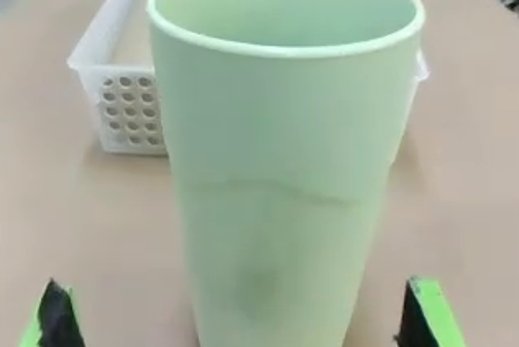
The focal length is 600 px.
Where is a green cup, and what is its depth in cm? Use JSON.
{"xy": [286, 58], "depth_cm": 14.1}
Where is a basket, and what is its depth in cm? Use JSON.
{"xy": [122, 91], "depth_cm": 35.0}
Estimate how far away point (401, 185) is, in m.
0.36
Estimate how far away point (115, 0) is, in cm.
41.9
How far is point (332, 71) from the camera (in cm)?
14.4
